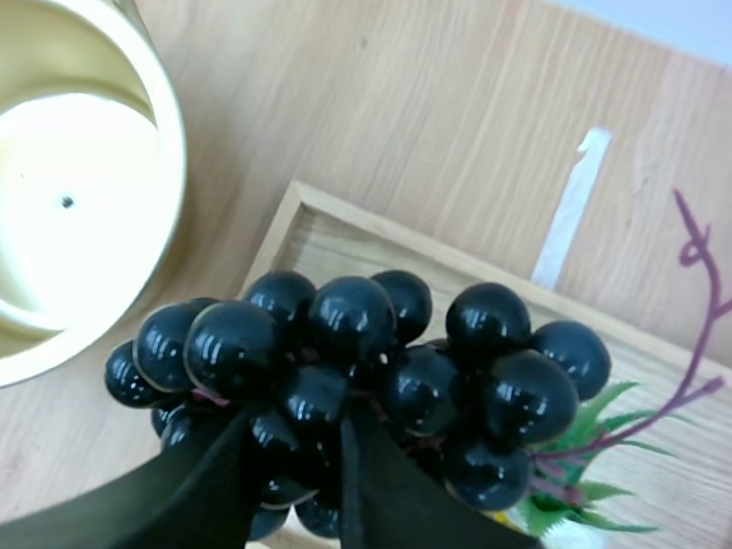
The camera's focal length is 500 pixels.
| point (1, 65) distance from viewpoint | 23.0 centimetres |
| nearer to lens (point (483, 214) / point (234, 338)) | point (234, 338) |
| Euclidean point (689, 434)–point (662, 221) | 10.5 centimetres |
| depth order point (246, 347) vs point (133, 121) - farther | point (133, 121) |
